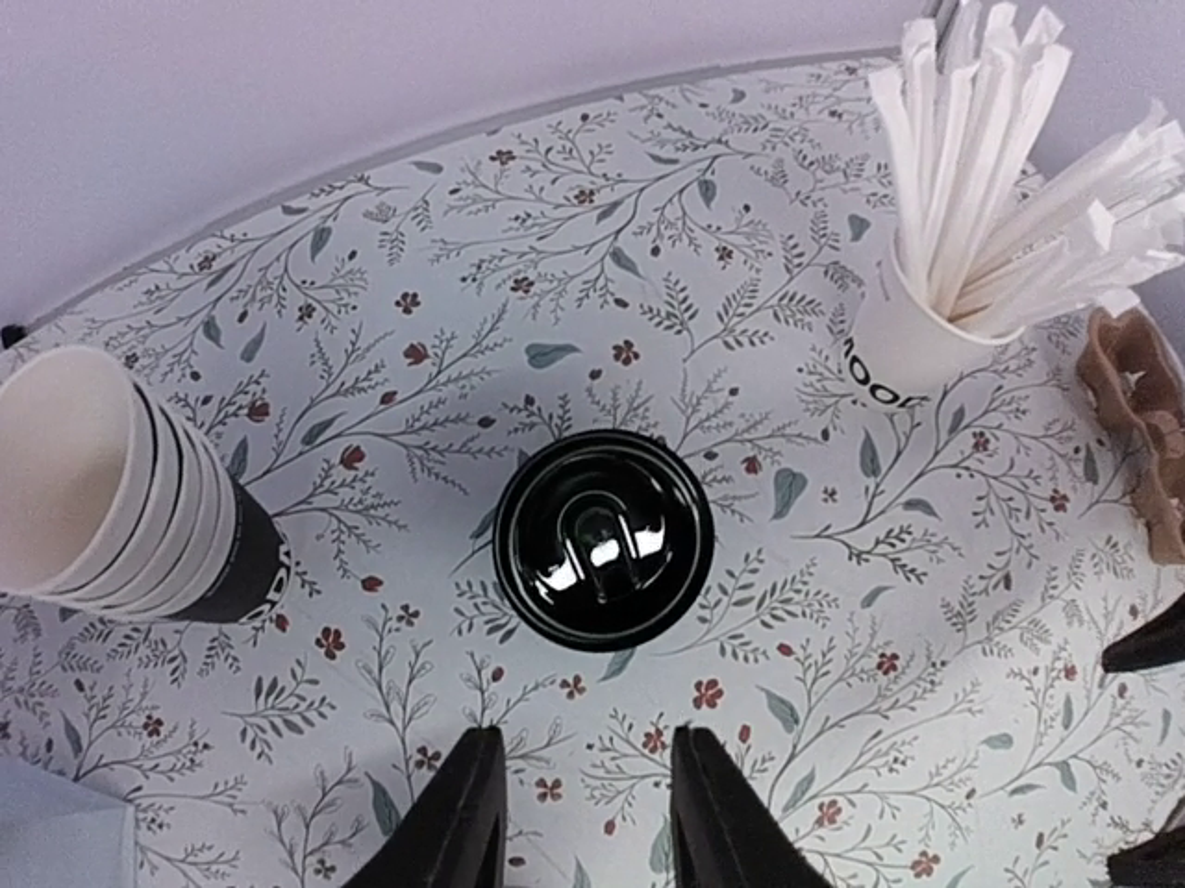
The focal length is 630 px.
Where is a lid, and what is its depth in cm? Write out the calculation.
Location: (602, 526)
Edge pixels: (604, 431), (604, 650)
Apparent size = 650 − 431 = 219 px
True size ≈ 8.9 cm
Distance from the camera = focal length × true size ÷ apparent size = 630 × 8.9 ÷ 219 = 25.6 cm
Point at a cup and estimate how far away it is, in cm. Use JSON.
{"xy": [902, 352], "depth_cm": 30.5}
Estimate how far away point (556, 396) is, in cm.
36.3
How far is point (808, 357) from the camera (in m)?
0.380
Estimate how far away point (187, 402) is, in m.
0.354
